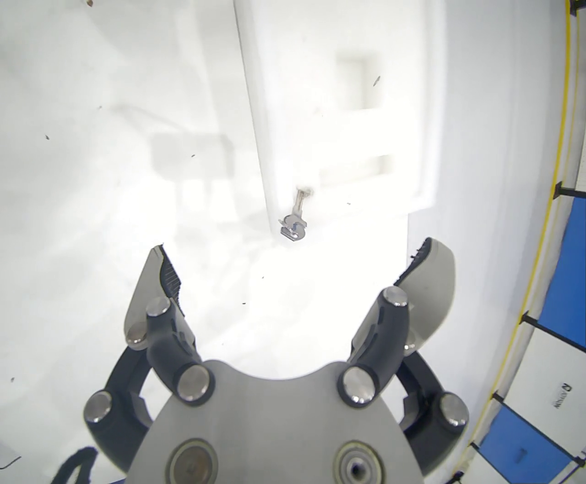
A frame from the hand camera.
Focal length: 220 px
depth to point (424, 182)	25.1 cm
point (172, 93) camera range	17.8 cm
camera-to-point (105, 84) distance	16.1 cm
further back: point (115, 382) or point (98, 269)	Point (98, 269)
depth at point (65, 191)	17.4 cm
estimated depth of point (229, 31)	17.7 cm
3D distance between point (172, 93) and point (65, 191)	12.0 cm
